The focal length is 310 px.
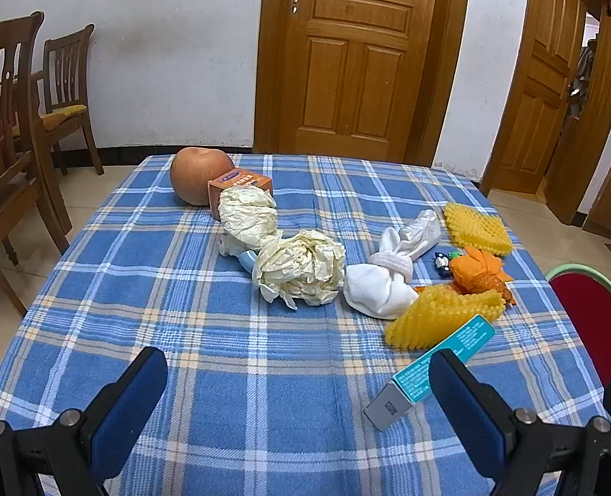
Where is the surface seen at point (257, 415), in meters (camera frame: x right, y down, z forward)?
(-0.029, 0.101, 0.169)

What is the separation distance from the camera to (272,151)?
1755 millimetres

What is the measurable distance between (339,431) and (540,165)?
263.7 centimetres

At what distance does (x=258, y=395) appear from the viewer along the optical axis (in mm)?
179

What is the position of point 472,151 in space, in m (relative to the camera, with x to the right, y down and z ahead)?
(0.941, -0.549, 1.522)

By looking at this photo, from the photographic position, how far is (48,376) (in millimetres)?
156

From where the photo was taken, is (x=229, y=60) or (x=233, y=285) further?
(x=229, y=60)

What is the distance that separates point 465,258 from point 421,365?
0.409ft

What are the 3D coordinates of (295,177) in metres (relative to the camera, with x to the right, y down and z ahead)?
(-0.014, -0.095, 0.412)

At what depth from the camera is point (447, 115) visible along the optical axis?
1.41m

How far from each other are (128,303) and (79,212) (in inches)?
58.38

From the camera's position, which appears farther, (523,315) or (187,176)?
(187,176)

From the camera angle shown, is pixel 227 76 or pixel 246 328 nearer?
pixel 246 328

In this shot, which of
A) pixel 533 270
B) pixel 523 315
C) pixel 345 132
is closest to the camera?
pixel 523 315

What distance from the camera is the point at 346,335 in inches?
8.78

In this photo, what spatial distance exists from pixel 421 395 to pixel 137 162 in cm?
194.7

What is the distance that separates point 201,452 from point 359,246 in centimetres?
23.1

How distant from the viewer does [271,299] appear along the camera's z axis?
227 mm

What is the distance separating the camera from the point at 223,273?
26.2cm

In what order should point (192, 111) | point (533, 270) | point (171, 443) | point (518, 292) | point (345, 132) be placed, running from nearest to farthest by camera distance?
point (171, 443) → point (518, 292) → point (533, 270) → point (192, 111) → point (345, 132)

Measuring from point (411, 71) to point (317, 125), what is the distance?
639mm

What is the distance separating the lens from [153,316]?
0.22 meters

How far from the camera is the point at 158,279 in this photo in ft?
0.81
